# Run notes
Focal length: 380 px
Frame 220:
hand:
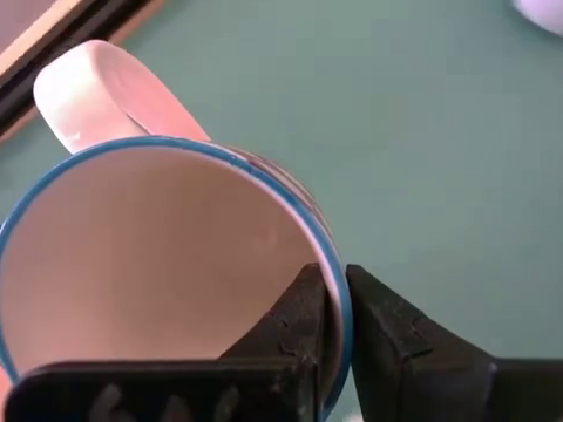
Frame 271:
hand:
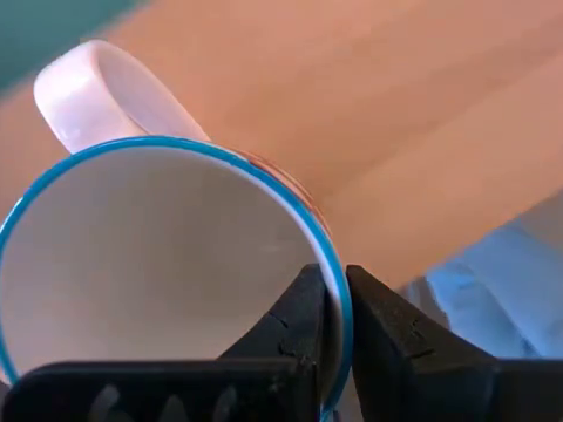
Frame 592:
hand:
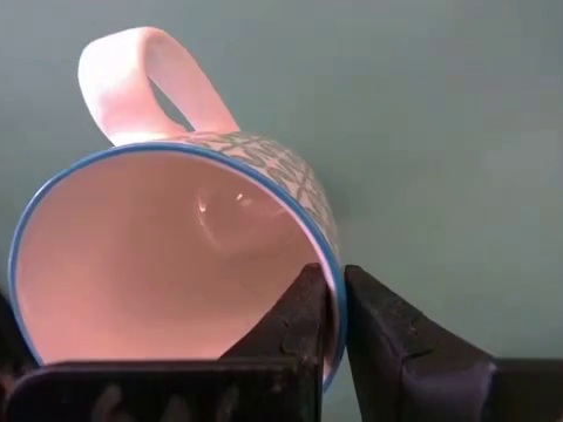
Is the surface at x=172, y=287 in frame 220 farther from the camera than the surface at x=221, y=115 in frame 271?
nope
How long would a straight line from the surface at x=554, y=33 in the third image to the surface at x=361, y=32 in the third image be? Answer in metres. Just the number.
0.089
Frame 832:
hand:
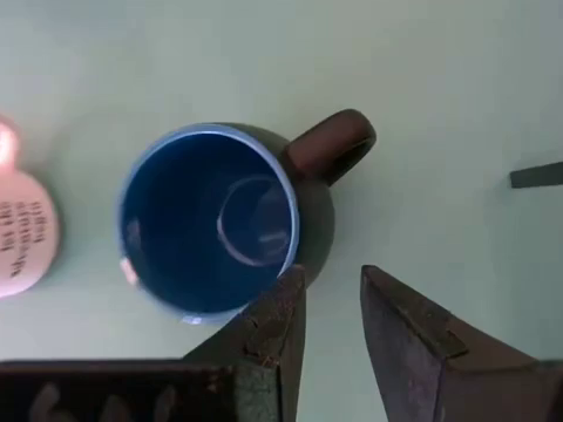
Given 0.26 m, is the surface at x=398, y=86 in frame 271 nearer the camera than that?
yep
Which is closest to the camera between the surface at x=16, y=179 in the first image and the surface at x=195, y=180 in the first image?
surface at x=195, y=180 in the first image
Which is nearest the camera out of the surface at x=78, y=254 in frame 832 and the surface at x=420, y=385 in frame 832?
surface at x=420, y=385 in frame 832
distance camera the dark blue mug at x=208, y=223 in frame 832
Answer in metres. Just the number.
0.220
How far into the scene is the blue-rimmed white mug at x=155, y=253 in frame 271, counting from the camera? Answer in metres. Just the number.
0.118
